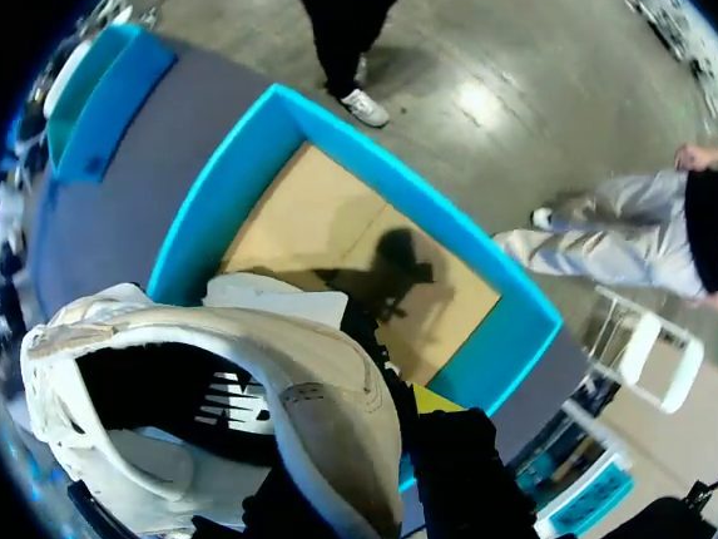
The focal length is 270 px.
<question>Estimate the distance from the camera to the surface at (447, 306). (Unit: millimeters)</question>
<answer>Roughly 349 millimeters.</answer>
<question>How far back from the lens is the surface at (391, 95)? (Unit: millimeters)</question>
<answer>Roughly 1056 millimeters.</answer>
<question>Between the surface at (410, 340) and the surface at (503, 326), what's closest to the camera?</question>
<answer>The surface at (503, 326).</answer>
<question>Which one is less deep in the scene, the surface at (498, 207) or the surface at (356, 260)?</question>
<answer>The surface at (356, 260).</answer>
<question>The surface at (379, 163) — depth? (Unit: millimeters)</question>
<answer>Roughly 216 millimeters.</answer>
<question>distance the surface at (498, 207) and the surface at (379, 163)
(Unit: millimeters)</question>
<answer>Roughly 1126 millimeters.</answer>
